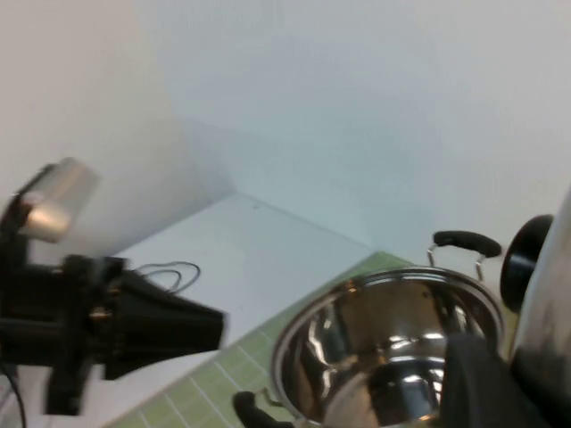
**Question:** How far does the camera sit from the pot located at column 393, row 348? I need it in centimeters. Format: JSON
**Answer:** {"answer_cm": 65.8}

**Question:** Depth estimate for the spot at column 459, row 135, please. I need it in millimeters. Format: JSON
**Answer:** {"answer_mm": 644}

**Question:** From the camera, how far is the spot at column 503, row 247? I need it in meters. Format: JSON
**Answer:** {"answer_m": 0.684}

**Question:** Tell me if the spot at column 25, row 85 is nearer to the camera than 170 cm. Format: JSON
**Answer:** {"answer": true}

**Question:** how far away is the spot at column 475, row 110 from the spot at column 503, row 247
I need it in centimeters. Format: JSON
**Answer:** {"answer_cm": 18.7}

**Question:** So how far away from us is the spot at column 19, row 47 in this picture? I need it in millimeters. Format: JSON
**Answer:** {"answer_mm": 1113}

